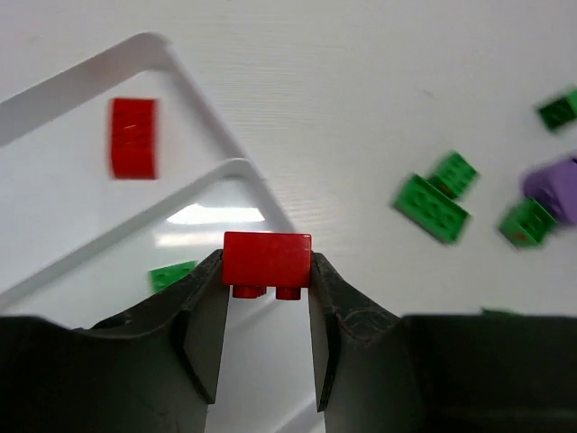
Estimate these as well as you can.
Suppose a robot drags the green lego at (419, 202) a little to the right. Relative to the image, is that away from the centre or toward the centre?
away from the centre
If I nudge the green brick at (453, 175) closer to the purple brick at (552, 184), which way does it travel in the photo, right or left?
right
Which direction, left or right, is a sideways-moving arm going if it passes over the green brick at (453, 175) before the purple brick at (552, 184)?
right
